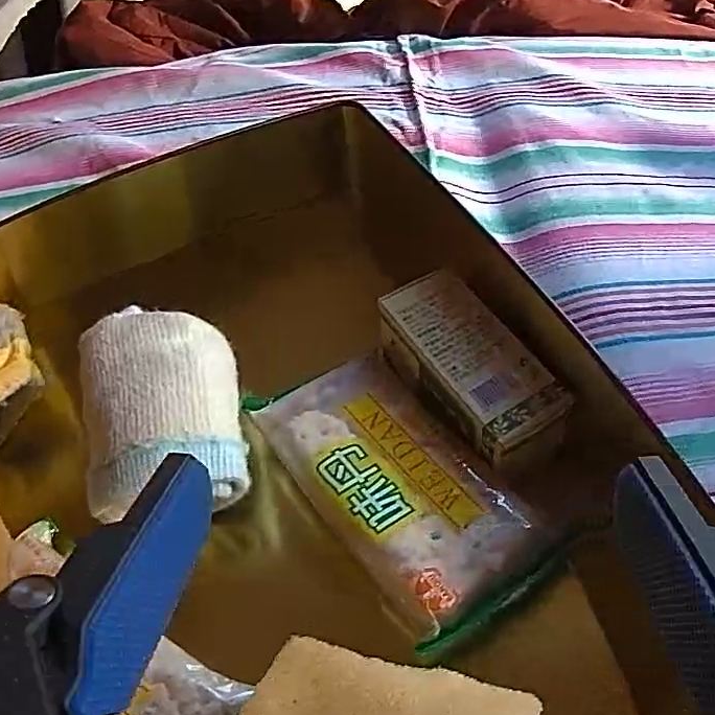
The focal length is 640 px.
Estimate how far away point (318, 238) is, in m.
0.290
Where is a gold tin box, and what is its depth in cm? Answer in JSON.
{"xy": [468, 233], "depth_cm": 22.2}
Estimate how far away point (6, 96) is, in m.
0.410
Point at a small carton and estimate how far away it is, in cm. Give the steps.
Pixel: (474, 373)
Endpoints: (394, 289), (552, 453)
Size in the image = √((552 − 394)² + (453 − 289)²) = 228 px
Physical size ≈ 7.8 cm
Distance from the camera = focal length × physical size / size in the image = 640 × 7.8 / 228 = 21.9 cm
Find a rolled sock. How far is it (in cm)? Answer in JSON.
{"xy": [160, 382], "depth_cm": 19.0}
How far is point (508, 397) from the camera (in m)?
0.193
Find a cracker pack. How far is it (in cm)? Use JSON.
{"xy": [404, 486], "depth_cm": 18.3}
